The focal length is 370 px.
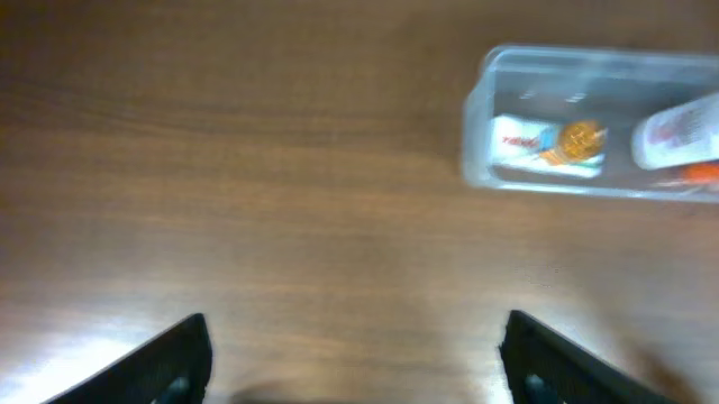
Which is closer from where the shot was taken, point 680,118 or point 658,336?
point 680,118

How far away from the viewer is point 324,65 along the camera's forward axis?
0.428 meters

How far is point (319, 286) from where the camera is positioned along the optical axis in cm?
41.9

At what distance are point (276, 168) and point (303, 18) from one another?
0.182 m

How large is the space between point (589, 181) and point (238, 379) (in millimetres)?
468

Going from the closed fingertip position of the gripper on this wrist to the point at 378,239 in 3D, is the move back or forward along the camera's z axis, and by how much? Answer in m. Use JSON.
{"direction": "forward", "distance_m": 0.327}

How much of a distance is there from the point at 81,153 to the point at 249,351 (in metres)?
0.302

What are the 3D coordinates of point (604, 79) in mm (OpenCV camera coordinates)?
(250, -127, 369)

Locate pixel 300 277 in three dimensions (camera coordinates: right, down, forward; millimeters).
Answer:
(-68, 86, 419)

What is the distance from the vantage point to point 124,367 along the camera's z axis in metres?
0.066

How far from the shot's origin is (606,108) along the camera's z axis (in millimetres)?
430

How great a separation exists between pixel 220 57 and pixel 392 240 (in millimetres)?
294

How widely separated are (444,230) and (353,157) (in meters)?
0.135

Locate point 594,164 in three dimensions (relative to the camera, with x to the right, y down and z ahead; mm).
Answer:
(262, -43, 404)

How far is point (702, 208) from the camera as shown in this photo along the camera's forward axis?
42.9 centimetres

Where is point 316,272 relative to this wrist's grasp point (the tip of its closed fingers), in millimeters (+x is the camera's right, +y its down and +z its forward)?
(-49, 46, 324)

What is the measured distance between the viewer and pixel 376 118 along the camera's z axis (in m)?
0.427

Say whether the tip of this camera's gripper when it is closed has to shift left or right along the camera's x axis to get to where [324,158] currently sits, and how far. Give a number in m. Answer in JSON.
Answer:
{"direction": "left", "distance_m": 0.040}

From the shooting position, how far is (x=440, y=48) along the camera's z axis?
0.431m

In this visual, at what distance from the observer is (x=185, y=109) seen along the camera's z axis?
1.390 feet

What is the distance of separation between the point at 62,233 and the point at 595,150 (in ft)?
1.908

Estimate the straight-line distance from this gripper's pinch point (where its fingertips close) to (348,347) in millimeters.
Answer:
348

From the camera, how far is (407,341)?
1.376ft
